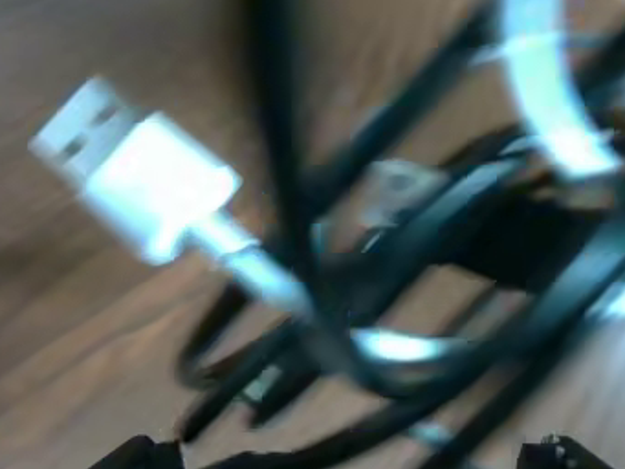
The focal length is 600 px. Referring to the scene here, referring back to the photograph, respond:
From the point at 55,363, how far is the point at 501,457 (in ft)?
0.821

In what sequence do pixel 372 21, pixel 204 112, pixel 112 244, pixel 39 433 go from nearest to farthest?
pixel 39 433, pixel 112 244, pixel 204 112, pixel 372 21

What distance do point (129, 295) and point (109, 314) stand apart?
1.4 cm

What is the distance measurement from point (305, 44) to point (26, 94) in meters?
0.192

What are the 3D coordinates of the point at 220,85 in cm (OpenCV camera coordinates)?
(-5.8, -9.5, 39.0)

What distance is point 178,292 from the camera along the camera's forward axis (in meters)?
0.315

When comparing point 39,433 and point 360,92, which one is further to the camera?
point 360,92

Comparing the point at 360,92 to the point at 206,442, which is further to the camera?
the point at 360,92

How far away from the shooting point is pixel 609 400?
39.8 centimetres

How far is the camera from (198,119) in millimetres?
371

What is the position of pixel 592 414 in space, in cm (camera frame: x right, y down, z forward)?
(19.1, 12.3, 38.6)

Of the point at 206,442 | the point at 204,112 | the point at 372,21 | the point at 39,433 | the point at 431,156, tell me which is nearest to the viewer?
the point at 39,433

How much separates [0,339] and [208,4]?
261 mm

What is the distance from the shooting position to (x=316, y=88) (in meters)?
0.422

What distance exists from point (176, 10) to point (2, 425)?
276 mm

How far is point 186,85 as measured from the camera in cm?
38.0

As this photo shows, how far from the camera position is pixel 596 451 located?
1.223 ft

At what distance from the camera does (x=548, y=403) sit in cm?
37.5

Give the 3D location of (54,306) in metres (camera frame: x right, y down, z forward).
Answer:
(-0.121, 0.034, 0.288)

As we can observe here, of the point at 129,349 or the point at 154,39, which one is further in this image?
the point at 154,39

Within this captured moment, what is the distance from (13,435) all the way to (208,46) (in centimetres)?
26.0

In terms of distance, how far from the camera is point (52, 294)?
0.291 m

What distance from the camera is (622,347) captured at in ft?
1.401
